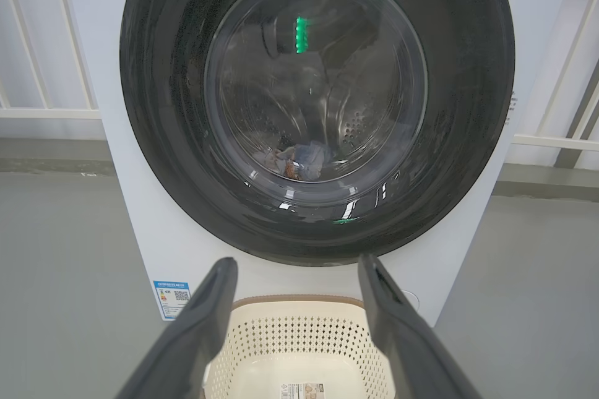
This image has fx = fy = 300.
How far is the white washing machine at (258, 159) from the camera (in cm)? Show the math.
True size ≈ 57.7 cm
Opposite edges: (113, 159), (503, 159)
Size in pixels = 503 − 113 = 390 px
Distance = focal length × true size / size in pixels = 300 × 57.7 / 390 = 44.4 cm
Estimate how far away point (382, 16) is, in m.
0.35
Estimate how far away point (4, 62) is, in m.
1.04
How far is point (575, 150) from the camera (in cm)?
138.5
